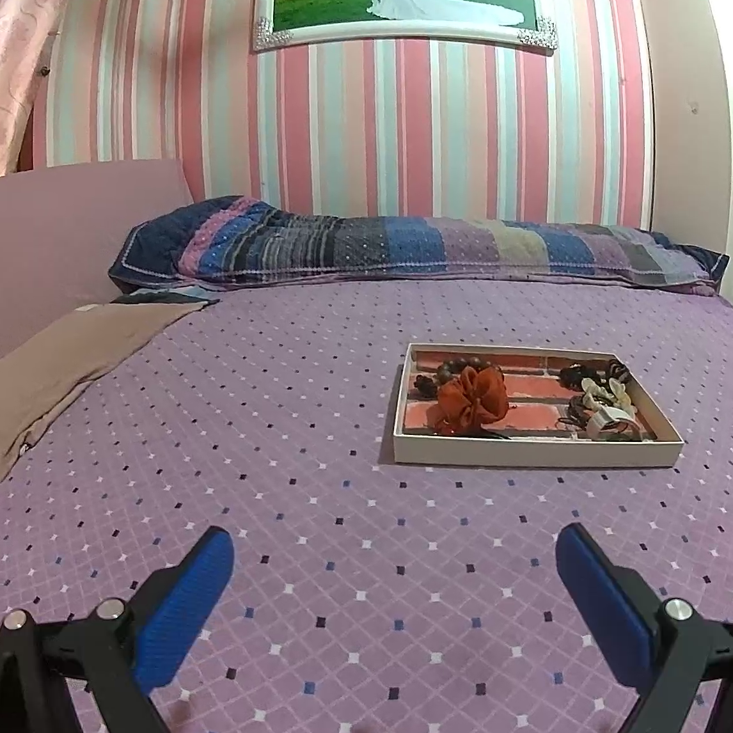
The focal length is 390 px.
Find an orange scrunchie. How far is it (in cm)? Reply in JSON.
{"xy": [474, 399], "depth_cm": 43.6}
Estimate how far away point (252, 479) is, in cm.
38.0
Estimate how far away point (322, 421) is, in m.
0.478
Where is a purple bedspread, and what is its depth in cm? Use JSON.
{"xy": [396, 633], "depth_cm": 23.9}
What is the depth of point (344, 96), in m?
1.323
